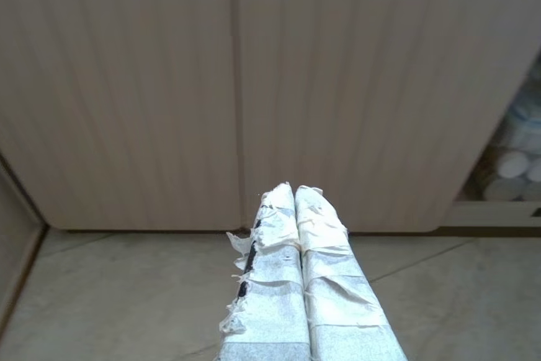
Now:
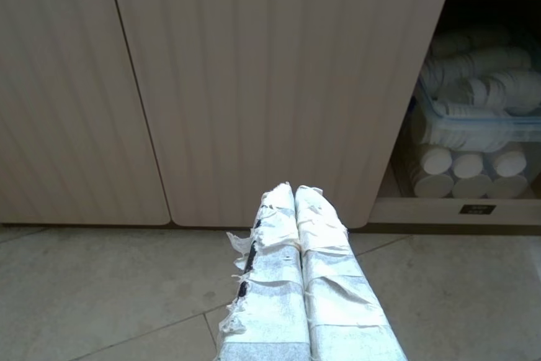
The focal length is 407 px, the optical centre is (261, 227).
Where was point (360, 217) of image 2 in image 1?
[433, 220]
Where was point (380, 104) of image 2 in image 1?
[477, 109]
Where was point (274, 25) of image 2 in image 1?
[388, 31]
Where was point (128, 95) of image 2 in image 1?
[226, 101]
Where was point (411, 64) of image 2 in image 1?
[516, 69]
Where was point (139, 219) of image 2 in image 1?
[210, 225]
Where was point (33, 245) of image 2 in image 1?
[100, 251]
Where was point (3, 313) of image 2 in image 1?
[79, 321]
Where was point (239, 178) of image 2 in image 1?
[320, 183]
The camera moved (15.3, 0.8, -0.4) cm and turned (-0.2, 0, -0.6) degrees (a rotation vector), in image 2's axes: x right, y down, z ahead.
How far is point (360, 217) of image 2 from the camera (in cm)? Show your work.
Match in image 1: (433, 220)
Lens distortion: small
With the camera's turn undone = (433, 220) rotated by (0.2, 0, 0.6) degrees = (433, 220)
Shift in x = 433 - 360 = 73 px
Pixels from centre = 433 - 261 = 172 px
Depth = (focal length · move right - pixels from centre · move ahead) / shift = (407 · 15.3 - 172 · (-0.4)) / 73 = (6227.1 - (-68.8)) / 73 = 6295.9 / 73 = 86.2 cm
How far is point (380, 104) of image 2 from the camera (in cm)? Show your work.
Match in image 1: (477, 109)
Lens distortion: small
With the camera's turn undone = (477, 109) rotated by (0.2, 0, 0.6) degrees = (478, 110)
Shift in x = 478 - 380 = 98 px
Pixels from centre = 478 - 261 = 217 px
Depth = (focal length · move right - pixels from centre · move ahead) / shift = (407 · 15.3 - 217 · (-0.4)) / 98 = (6227.1 - (-86.8)) / 98 = 6313.9 / 98 = 64.4 cm
